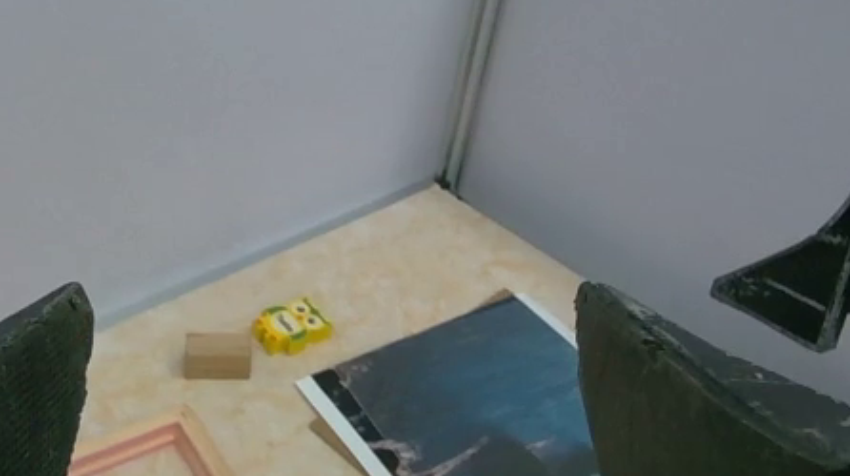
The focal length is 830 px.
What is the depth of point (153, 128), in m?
0.748
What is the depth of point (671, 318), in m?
0.960
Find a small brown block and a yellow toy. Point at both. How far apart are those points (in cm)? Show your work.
Small brown block: pixel (216, 351), depth ≈ 74.9 cm
Yellow toy: pixel (288, 326), depth ≈ 79.9 cm
Offset in the image plane ≈ 6.5 cm
Depth offset = 79.9 - 74.9 = 5.0 cm
Total distance = sqrt(offset in the image plane^2 + depth offset^2) = sqrt(6.5^2 + 5.0^2) = 8.2 cm
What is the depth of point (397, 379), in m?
0.776
